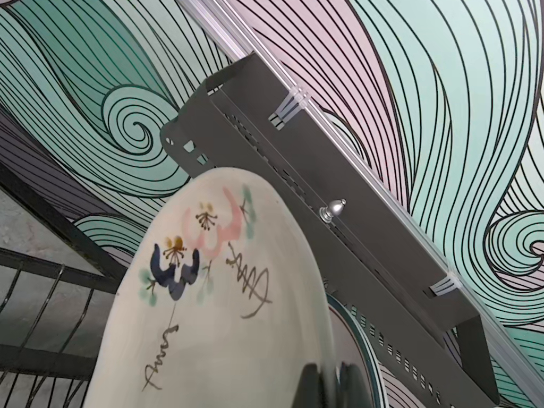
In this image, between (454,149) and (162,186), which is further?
(162,186)

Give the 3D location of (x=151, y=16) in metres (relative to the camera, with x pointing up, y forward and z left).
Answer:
(0.190, 0.399, 0.127)

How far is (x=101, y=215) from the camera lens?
571 mm

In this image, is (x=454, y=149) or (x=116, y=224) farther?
(x=116, y=224)

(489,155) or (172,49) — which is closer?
(489,155)

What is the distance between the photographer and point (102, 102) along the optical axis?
475 millimetres

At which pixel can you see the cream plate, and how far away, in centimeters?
(203, 334), 16.3 centimeters

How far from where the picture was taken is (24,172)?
0.56 meters

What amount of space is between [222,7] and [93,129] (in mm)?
246

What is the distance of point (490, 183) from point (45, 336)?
55.5 centimetres

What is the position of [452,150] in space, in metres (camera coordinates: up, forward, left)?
(0.056, 0.369, -0.201)

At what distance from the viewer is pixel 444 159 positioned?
1.236ft

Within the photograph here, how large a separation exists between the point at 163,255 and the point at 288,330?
106 mm

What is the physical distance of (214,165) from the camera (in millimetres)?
284

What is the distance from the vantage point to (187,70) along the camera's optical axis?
0.42 metres

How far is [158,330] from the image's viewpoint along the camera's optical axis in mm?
193

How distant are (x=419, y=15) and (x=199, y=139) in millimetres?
233

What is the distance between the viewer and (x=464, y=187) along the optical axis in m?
0.39
